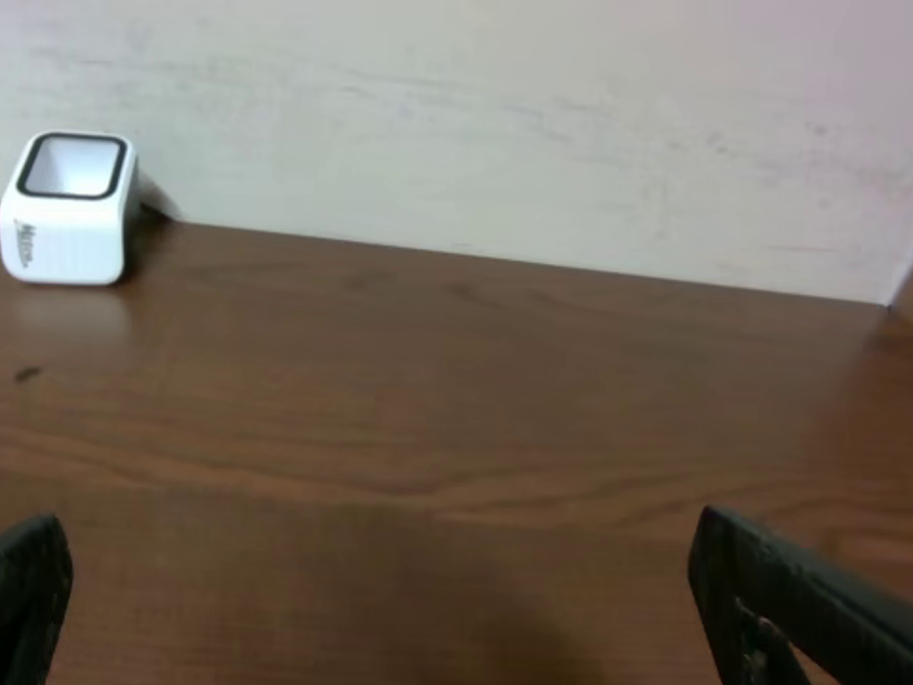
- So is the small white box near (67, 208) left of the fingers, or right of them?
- left
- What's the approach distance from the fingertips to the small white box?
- approximately 14.8 inches
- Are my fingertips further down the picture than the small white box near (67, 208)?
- yes
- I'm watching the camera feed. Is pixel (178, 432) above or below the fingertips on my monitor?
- above
